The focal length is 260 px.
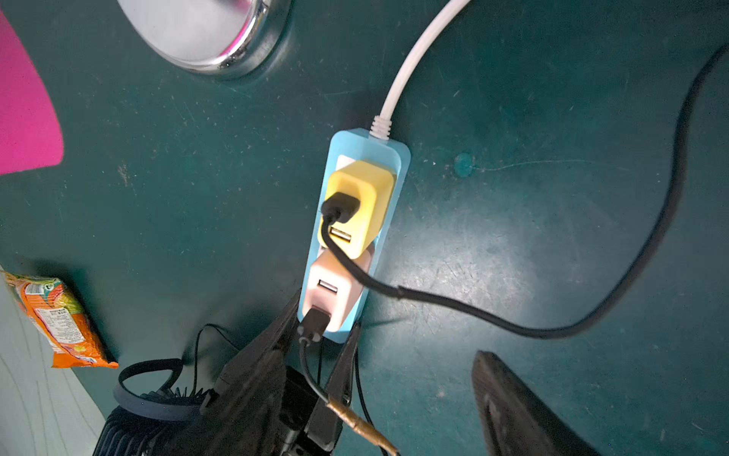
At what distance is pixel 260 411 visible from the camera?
9.0cm

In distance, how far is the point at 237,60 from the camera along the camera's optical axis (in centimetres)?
18.6

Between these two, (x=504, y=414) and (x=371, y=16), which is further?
(x=371, y=16)

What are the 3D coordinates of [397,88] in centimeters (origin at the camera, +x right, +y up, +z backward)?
(1.8, 8.1, -16.5)

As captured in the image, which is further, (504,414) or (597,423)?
(597,423)

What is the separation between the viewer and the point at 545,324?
195mm

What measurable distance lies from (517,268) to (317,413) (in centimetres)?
17.8

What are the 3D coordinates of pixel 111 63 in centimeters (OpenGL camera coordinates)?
(-24.7, 14.2, -24.3)

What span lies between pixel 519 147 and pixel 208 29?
8.81 inches

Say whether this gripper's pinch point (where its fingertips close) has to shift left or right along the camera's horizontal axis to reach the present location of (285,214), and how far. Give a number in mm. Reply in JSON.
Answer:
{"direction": "left", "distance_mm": 78}

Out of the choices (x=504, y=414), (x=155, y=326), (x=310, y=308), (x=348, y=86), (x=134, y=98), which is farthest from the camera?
(x=155, y=326)

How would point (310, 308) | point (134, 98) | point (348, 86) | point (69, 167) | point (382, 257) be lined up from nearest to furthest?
1. point (310, 308)
2. point (348, 86)
3. point (382, 257)
4. point (134, 98)
5. point (69, 167)

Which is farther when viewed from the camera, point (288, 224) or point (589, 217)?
point (288, 224)

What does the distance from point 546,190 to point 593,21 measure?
8.8 cm

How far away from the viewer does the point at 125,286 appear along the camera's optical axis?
1.127ft

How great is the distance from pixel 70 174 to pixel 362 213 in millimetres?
403

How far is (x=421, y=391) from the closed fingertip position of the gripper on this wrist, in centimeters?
19.1

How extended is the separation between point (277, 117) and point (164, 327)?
32.0cm

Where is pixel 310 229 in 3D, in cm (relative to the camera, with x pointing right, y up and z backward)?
(-5.3, -0.5, -23.1)

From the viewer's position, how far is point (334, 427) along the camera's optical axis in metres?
0.188

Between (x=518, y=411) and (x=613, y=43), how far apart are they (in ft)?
0.595

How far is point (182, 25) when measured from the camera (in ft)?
0.592

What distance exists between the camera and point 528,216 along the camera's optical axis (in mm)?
177

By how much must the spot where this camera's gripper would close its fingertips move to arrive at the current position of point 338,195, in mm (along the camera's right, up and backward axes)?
(-16, 63, -31)

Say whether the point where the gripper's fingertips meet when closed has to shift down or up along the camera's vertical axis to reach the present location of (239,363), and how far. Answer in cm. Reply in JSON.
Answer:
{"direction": "down", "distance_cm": 4.8}

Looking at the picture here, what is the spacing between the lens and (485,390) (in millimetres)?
89

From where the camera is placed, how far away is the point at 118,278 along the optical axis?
34.3 cm
